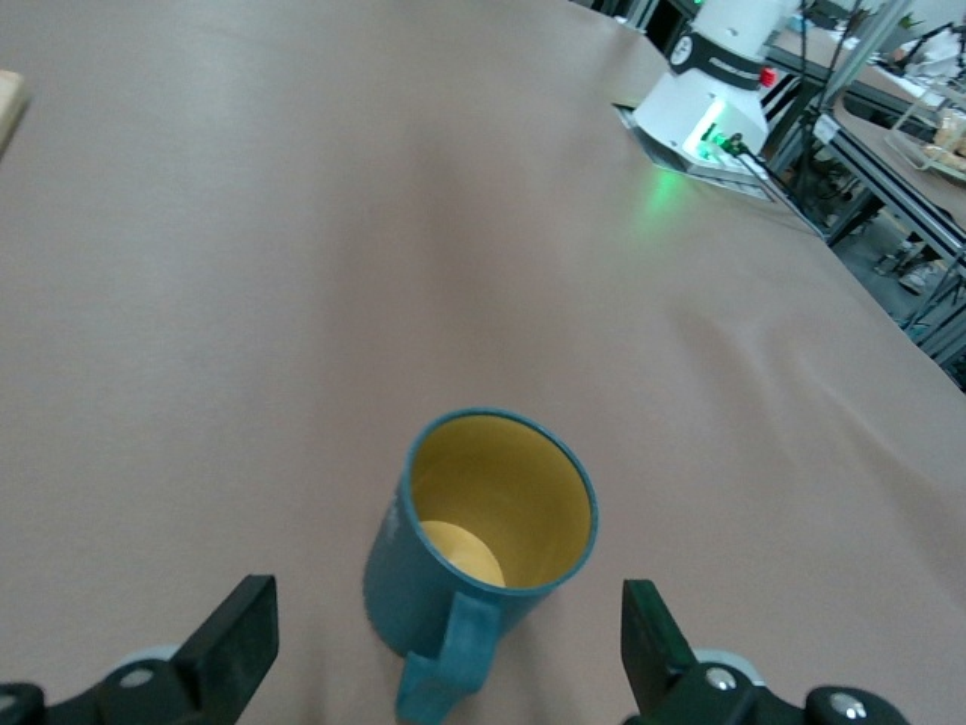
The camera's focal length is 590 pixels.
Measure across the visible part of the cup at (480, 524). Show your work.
Real size ≈ 12.1 cm
Opposite edges: (383, 640), (555, 435)
Apparent size = sqrt((555 - 383)^2 + (640 - 435)^2) = 268 px
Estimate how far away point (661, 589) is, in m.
0.341
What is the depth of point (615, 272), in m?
0.578
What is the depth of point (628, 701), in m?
0.290
